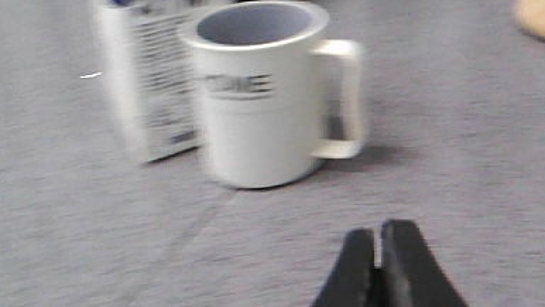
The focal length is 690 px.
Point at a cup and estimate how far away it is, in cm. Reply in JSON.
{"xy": [256, 53], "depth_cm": 38.9}
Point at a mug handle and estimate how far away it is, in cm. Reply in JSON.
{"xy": [350, 53], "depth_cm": 41.0}
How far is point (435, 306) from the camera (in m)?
0.086
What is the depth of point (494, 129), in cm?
48.3
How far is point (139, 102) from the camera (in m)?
0.441
